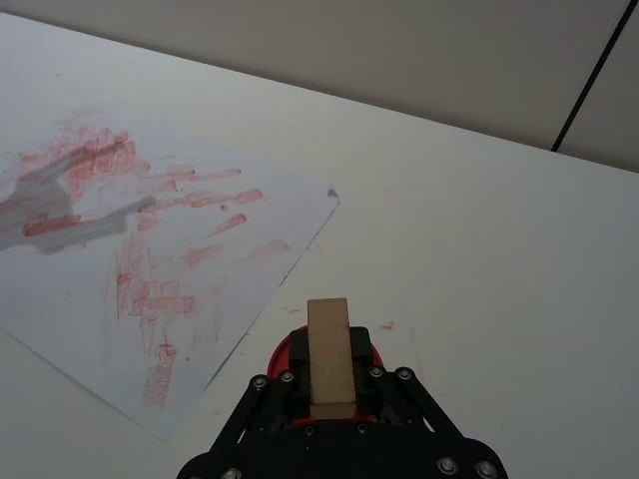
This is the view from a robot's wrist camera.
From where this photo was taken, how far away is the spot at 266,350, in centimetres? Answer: 24.4 cm from the camera.
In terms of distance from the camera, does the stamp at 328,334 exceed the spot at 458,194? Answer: No
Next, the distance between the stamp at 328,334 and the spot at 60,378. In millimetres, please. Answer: About 183 mm apart.
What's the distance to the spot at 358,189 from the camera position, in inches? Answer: 12.9 in from the camera.
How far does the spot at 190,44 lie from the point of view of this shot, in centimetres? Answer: The spot at 190,44 sits about 46.2 cm away.
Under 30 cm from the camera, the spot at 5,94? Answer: No
